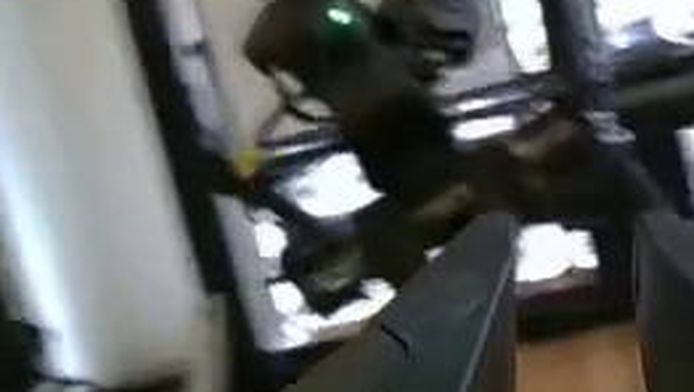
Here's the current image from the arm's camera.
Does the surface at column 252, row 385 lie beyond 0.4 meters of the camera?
yes
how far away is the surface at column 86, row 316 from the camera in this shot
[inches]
The surface at column 86, row 316 sits about 122.6 inches away.
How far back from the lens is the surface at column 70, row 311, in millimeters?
3112 millimeters from the camera.
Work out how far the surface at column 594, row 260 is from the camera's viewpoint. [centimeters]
The surface at column 594, row 260 sits about 75.3 centimeters away.
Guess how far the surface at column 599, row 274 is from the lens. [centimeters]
Maybe 74.8 centimeters.
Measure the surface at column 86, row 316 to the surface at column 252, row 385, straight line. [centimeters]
Roughly 239.3 centimeters in a straight line.
